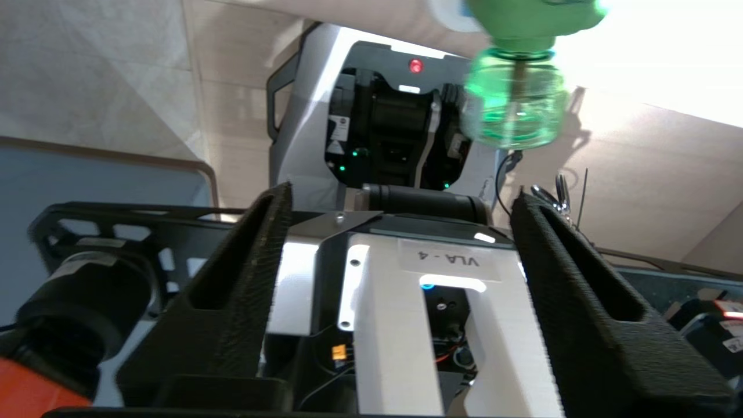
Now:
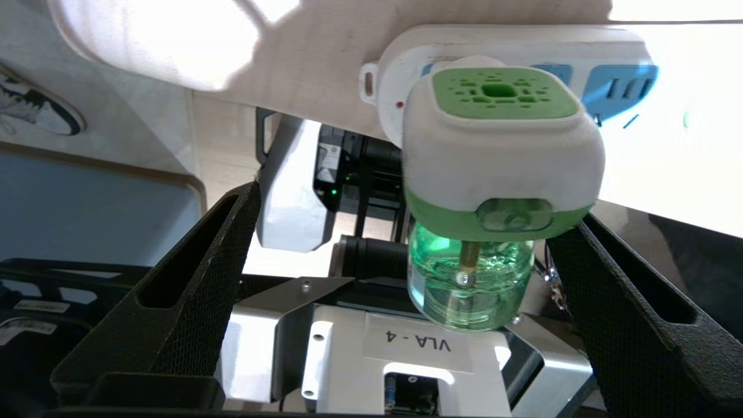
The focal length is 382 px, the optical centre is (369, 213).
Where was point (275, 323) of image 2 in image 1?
[315, 248]
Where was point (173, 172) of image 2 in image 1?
[183, 159]
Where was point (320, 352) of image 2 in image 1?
[357, 278]
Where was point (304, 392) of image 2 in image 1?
[341, 324]
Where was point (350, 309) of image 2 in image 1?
[383, 236]
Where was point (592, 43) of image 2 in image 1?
out of view
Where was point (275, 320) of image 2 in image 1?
[315, 246]
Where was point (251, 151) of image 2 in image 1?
[261, 132]
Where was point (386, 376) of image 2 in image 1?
[422, 289]
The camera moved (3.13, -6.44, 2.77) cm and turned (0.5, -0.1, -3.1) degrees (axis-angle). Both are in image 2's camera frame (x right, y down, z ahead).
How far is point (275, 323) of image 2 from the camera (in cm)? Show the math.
Match in image 1: (315, 248)
Lens distortion: small
Corrected for the turn = (315, 248) rotated by (-0.5, 0.1, 3.1) degrees = (314, 248)
Parallax in y = 248 − 323 = -75 px
Pixels from centre = 248 − 213 = 35 px
Depth = (focal length × move down − pixels from centre × move ahead) ÷ parallax = (382 × (-6.44) − 35 × 2.77) ÷ (-75) = (-2460.08 − 96.95) ÷ (-75) = -2557.03 ÷ (-75) = 34.1 cm
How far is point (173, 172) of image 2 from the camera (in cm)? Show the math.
Match in image 1: (183, 159)
Lens distortion: small
Corrected for the turn = (183, 159) rotated by (-0.5, 0.1, 3.1) degrees = (187, 153)
Parallax in y = 153 − 172 = -19 px
Pixels from centre = 153 − 213 = -60 px
Depth = (focal length × move down − pixels from centre × move ahead) ÷ parallax = (382 × (-6.44) − (-60) × 2.77) ÷ (-19) = (-2460.08 − (-166.2)) ÷ (-19) = -2293.88 ÷ (-19) = 120.7 cm
